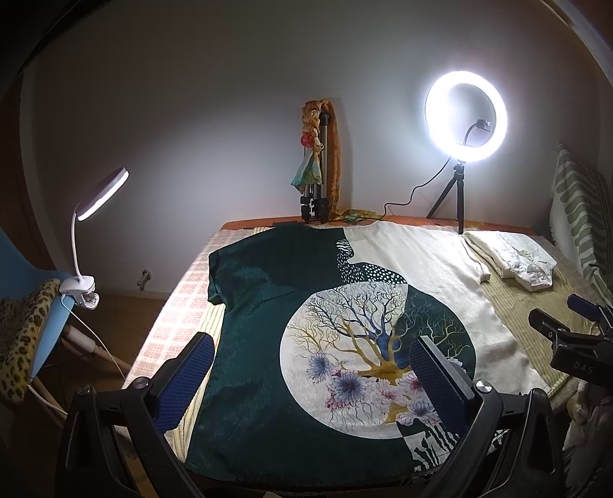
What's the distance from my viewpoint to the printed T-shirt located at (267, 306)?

I'd estimate 15 in.

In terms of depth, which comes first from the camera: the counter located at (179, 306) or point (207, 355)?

Point (207, 355), it seems.

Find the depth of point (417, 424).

Point (417, 424) sits about 8 in away.

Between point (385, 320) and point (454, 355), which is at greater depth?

Point (385, 320) is the farther one.

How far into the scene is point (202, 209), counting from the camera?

Point (202, 209) sits about 26 in away.

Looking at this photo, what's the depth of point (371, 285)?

Its depth is about 16 in.

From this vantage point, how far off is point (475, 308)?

I'd say 13 in.

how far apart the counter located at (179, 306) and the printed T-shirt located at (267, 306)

approx 7 in

